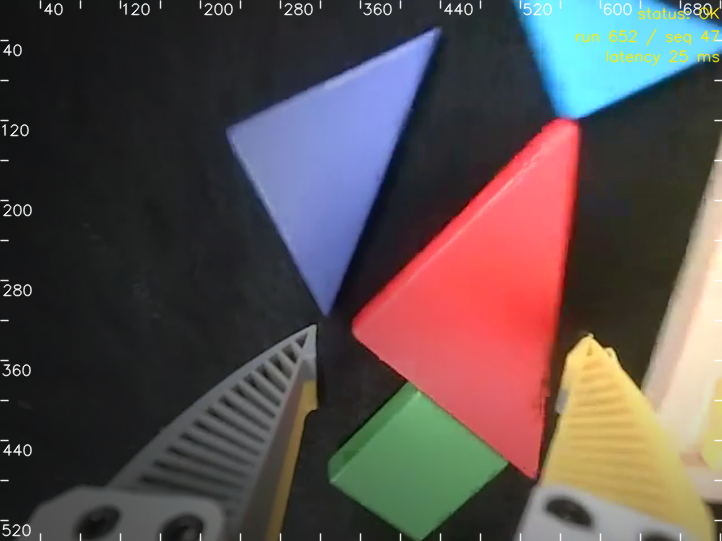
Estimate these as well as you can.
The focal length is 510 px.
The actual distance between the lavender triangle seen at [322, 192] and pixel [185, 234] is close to 0.04 metres.
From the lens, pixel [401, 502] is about 0.14 metres away.
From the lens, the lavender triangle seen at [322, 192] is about 0.11 metres away.
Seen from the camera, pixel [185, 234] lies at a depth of 0.12 metres.
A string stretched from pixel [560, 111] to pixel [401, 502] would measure 0.11 metres.
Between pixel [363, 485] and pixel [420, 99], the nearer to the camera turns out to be pixel [420, 99].
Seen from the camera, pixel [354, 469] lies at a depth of 0.14 metres.
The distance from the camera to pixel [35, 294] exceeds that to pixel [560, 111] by 0.02 metres.
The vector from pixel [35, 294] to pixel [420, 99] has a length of 0.11 metres.
